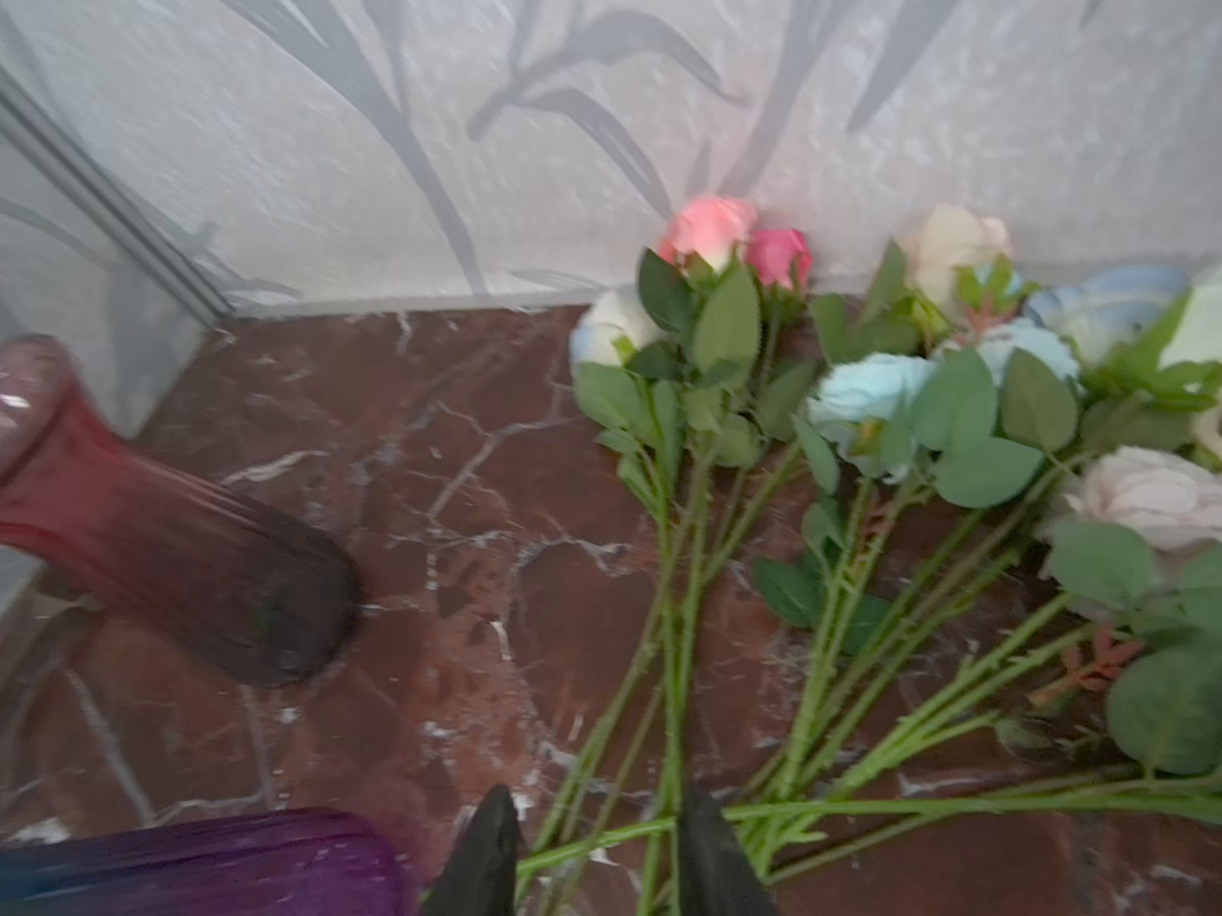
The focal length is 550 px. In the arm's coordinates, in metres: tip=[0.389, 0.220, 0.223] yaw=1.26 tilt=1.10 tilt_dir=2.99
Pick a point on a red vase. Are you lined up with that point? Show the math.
Red vase: at (1, 464)
Spot straight below the gripper: (721, 868)
Gap right in the picture: about -0.235 m
Gap up in the picture: about 0.122 m
Picture right, in the arm's axes = (cos(yaw), sin(yaw)) = (cos(1.26), sin(1.26)) = (0.306, 0.952)
Picture up, in the arm's axes = (-sin(yaw), cos(yaw)) = (-0.952, 0.306)
Move = gap right * picture right + gap up * picture up = -0.235 * (0.306, 0.952) + 0.122 * (-0.952, 0.306) = (-0.188, -0.186) m
New position = tip + move = (0.389, 0.220) + (-0.188, -0.186) = (0.201, 0.034) m
Distance to move = sqrt((-0.188)^2 + (-0.186)^2) = 0.264 m
Lined up (within 0.02 m)? 0.264 >= 0.02, so no
